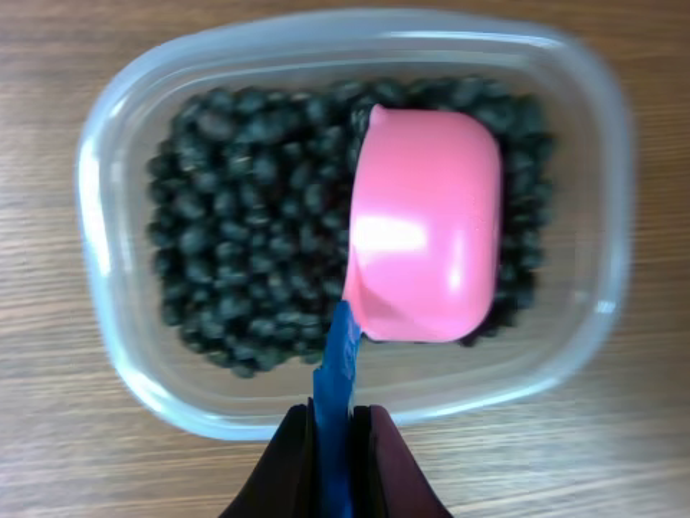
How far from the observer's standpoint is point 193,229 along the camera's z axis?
14.5 centimetres

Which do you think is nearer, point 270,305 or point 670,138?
point 270,305

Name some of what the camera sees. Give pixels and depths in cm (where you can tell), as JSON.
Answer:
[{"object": "clear plastic tub", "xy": [115, 187]}, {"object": "pink scoop", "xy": [424, 223], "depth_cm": 13.2}]

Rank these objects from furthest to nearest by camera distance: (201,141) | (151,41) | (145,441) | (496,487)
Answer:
(496,487), (145,441), (151,41), (201,141)

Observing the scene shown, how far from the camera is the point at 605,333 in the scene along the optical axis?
0.24m

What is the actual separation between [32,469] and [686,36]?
360 millimetres

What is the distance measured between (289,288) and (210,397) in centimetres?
9.0

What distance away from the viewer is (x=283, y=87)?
14.5 centimetres

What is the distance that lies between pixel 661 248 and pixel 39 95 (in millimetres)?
292

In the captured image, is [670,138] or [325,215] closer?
[325,215]

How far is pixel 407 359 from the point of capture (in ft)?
0.74

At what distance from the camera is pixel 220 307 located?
0.15m

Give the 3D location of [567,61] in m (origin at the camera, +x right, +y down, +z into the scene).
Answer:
(0.101, -0.090, 0.210)

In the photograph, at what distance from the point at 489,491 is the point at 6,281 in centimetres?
25.2

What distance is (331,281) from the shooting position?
0.16m

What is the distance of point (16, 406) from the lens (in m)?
0.20

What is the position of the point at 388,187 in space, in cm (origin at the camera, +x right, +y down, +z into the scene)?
(1.2, -2.0, 13.3)

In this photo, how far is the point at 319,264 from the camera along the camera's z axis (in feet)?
0.51
